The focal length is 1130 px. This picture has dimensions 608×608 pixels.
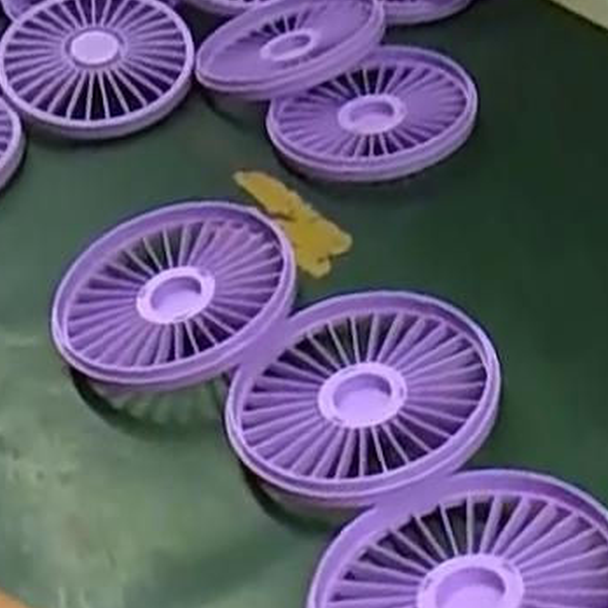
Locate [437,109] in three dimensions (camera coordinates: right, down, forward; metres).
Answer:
(0.057, -0.084, 0.484)

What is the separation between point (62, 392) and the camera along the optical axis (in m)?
0.41

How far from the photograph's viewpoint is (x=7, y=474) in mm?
383

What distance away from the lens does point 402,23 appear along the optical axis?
1.756 ft

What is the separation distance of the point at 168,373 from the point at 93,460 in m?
0.04

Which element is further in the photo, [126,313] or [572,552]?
[126,313]

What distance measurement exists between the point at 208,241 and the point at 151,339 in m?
0.05

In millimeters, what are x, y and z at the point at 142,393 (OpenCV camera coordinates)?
(-56, 31, 397)

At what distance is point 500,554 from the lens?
319 mm

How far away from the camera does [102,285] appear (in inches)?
17.01

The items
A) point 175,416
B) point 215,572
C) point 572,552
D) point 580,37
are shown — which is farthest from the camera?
point 580,37

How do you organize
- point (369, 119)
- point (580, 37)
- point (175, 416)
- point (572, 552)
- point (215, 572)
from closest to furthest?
1. point (572, 552)
2. point (215, 572)
3. point (175, 416)
4. point (369, 119)
5. point (580, 37)

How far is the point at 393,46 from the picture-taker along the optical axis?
20.39 inches

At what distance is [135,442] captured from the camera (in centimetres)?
39.1

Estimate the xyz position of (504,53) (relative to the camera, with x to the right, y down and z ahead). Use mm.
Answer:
(100, -125, 560)

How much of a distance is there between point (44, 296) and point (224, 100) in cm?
13.3

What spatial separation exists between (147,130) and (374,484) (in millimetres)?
238

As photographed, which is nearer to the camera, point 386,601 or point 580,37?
point 386,601

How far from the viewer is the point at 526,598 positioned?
30.7 cm

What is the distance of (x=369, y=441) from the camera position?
367 millimetres

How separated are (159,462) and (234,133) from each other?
0.607ft

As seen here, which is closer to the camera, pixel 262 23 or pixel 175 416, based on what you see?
pixel 175 416
